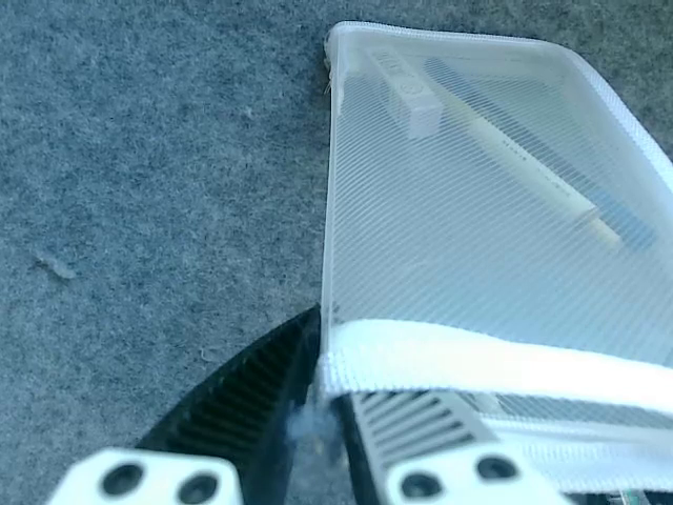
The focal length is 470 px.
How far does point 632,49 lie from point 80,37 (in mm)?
289

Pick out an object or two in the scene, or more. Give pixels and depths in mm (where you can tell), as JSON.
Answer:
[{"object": "small white block", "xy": [408, 98], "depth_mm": 234}, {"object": "pen", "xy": [526, 173]}, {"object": "pouch", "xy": [473, 200]}]

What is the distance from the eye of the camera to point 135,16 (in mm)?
252

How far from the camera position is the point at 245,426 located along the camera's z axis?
89 mm

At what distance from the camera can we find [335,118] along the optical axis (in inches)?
9.43

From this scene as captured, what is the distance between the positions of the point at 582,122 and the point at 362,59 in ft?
0.374

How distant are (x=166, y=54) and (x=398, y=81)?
0.123 metres

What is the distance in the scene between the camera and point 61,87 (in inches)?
10.00

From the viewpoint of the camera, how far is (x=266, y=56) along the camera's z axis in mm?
250

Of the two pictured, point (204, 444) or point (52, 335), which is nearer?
point (204, 444)

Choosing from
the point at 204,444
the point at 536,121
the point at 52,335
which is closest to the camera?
the point at 204,444

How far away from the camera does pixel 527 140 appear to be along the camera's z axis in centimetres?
22.9

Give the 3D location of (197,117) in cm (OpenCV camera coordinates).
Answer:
(-7.4, -7.2, 25.2)

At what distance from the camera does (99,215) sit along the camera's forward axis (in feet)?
0.836

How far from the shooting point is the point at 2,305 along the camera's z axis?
256 mm

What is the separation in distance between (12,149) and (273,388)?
0.238 metres

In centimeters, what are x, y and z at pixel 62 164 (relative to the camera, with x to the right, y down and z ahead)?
(-14.7, -4.7, 25.5)

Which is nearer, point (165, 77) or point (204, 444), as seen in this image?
point (204, 444)
